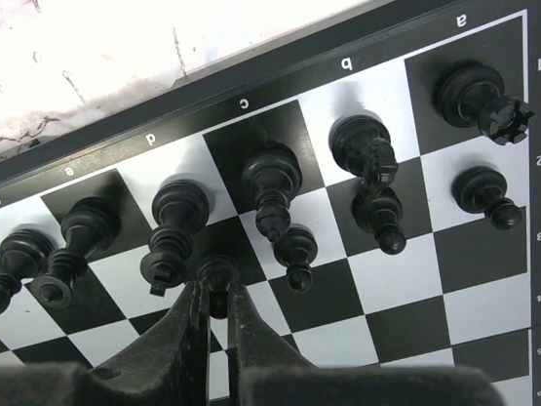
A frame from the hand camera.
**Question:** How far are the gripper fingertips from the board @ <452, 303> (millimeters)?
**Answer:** About 96 millimeters from the board @ <452, 303>.

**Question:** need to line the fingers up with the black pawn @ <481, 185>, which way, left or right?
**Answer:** From what I can see, right.

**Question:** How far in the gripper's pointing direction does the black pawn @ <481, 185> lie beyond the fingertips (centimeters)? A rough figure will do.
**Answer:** Around 2 centimeters forward.

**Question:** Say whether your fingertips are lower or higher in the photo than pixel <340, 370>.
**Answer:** In the photo, the fingertips appear higher than pixel <340, 370>.

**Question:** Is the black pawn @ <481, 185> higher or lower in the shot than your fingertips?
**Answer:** The black pawn @ <481, 185> is higher in the shot.

